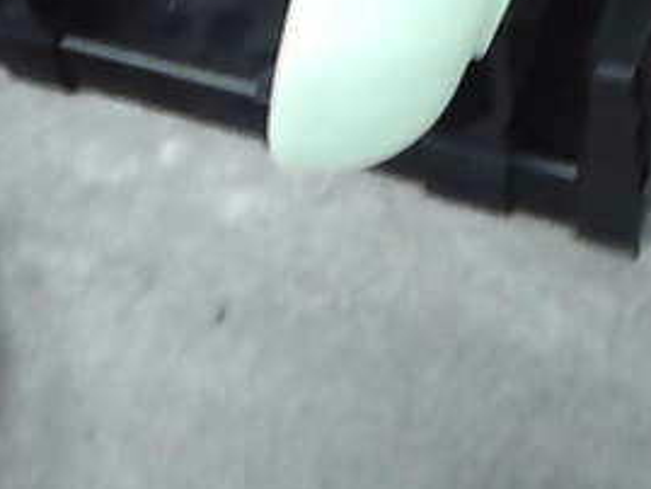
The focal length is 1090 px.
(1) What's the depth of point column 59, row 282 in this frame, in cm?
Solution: Roughly 30.8 cm.
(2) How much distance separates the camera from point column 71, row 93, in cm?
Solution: I'd say 33.4 cm.
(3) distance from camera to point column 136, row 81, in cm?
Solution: Its depth is about 31.5 cm.
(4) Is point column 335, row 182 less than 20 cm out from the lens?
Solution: nope
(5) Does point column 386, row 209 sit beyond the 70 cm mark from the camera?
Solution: nope
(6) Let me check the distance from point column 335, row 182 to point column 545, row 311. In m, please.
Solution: Around 0.067 m.
